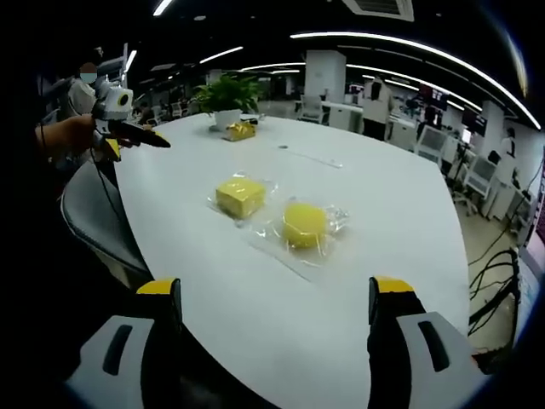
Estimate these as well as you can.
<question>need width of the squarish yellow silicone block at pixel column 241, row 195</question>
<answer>10.0 cm.</answer>
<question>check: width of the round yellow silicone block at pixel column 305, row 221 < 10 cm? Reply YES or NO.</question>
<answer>YES.</answer>
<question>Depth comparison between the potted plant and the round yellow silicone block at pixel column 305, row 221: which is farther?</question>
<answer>The potted plant.</answer>
